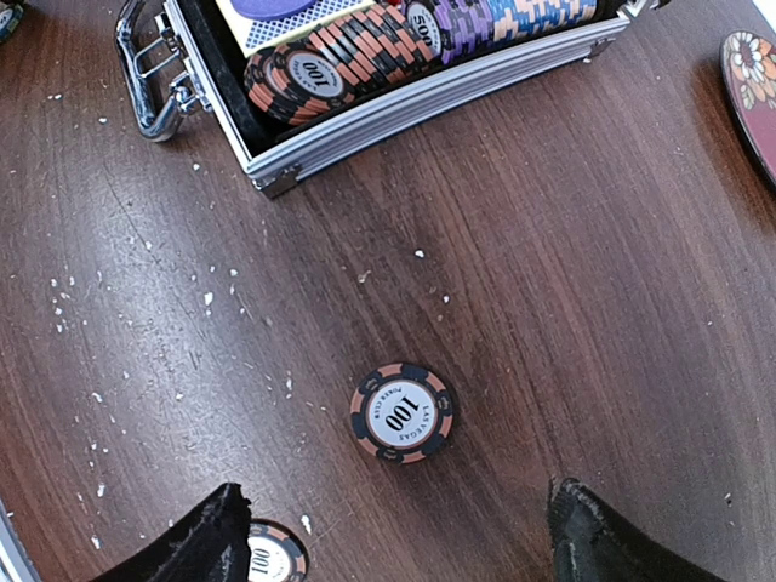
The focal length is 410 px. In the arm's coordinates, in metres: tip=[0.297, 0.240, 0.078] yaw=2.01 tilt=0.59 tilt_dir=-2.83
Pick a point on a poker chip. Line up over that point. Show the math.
Poker chip: at (400, 405)
Where the gripper would land: (387, 454)
Offset right in the image ≈ 0.006 m
Offset up in the image ≈ 0.019 m
Image right, in the arm's axes = (cos(yaw), sin(yaw)) = (cos(2.01), sin(2.01)) = (-0.425, 0.905)
Image up, in the arm's axes = (-sin(yaw), cos(yaw)) = (-0.905, -0.425)
Move = offset right · image right + offset up · image up = 0.006 · (-0.425, 0.905) + 0.019 · (-0.905, -0.425) = (-0.020, -0.003) m
Goal = tip + move = (0.297, 0.240) + (-0.020, -0.003) = (0.277, 0.237) m
Length of the move = √((-0.020)² + (-0.003)²) = 0.02022 m
Lined up to begin with (within 0.02 m)? 0.02022 ≥ 0.02, so no
